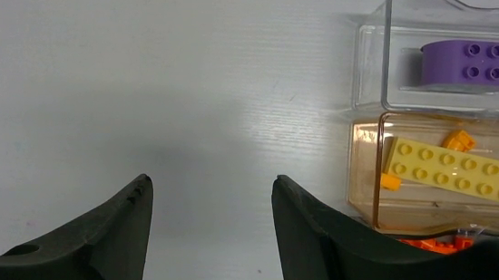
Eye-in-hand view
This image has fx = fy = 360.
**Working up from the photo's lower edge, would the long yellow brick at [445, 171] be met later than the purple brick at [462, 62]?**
no

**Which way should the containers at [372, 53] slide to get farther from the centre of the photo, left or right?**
right

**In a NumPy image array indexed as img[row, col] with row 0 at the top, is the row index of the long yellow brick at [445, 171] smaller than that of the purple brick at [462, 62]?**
no

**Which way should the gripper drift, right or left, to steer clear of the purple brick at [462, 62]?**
left

